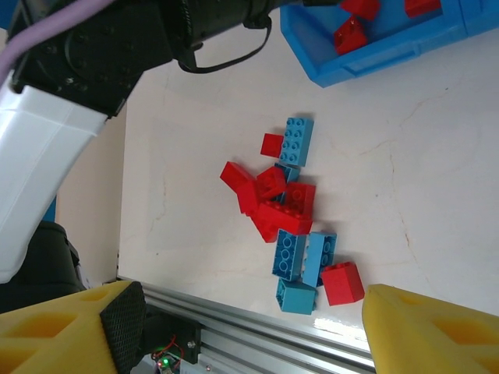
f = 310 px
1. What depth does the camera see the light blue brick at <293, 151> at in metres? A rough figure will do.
Maybe 0.41 meters.
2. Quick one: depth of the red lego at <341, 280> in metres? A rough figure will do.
Somewhere near 0.34 meters.
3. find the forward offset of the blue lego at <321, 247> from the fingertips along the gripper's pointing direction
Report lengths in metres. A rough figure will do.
0.22 meters ahead.
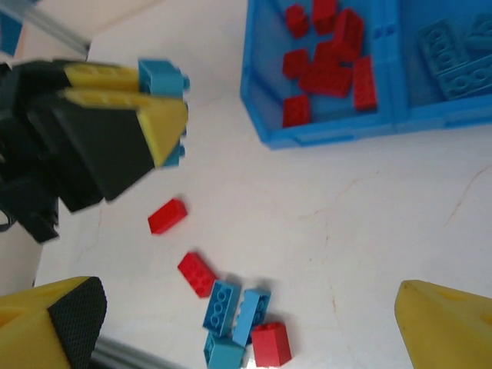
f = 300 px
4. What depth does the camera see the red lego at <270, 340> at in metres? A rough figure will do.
Maybe 0.34 meters.
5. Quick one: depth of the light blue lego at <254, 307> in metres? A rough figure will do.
Somewhere near 0.36 meters.
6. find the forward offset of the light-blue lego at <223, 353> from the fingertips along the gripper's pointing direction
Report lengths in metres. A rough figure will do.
0.17 meters ahead.
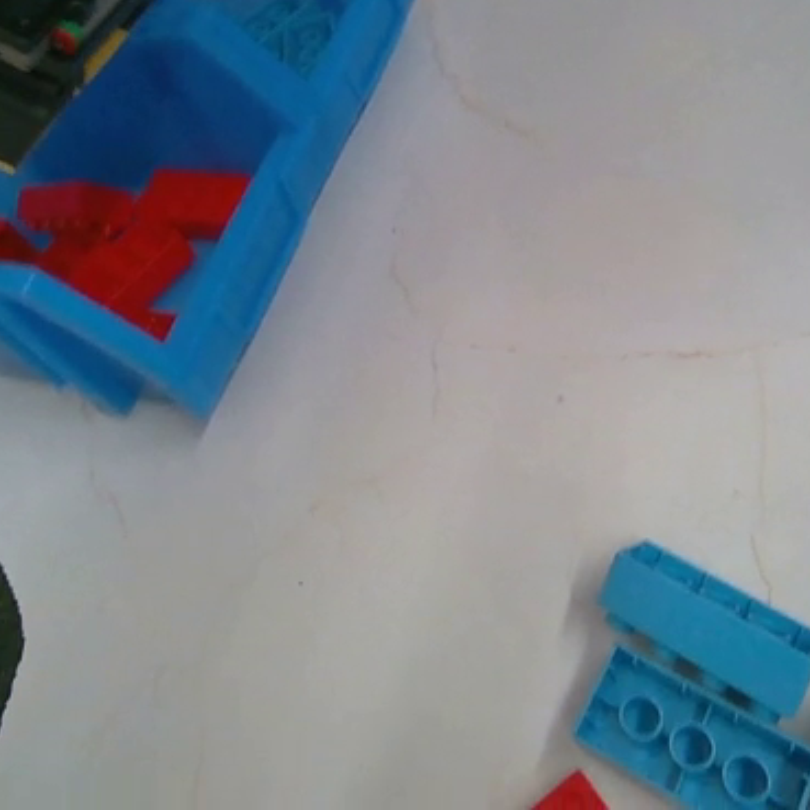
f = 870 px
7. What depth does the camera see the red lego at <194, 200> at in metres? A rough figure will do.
Maybe 0.46 meters.
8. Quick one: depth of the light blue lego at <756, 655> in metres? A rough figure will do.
Somewhere near 0.25 meters.
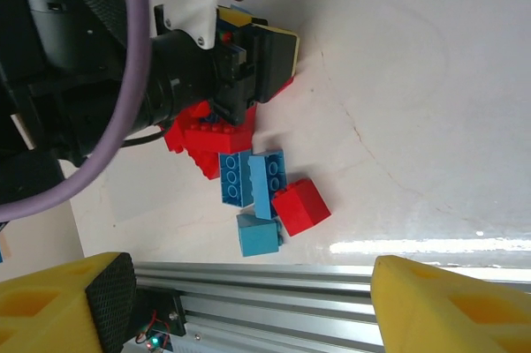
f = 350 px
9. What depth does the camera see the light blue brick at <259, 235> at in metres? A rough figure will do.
Maybe 0.36 meters.
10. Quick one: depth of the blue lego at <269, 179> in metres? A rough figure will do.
Somewhere near 0.34 meters.
